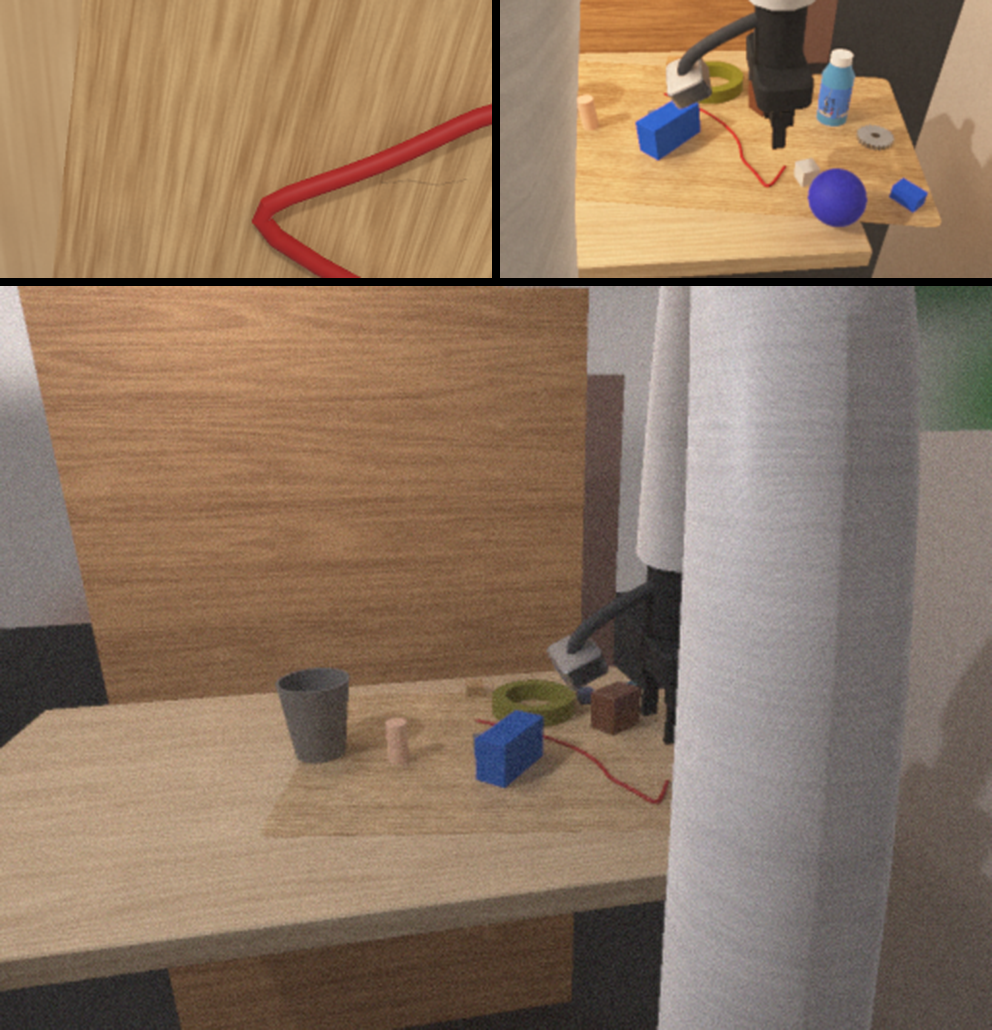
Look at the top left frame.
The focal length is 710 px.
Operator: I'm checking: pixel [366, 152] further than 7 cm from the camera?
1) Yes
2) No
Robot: 1
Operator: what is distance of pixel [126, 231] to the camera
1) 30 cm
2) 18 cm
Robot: 2
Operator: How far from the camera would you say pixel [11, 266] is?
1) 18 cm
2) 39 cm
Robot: 1
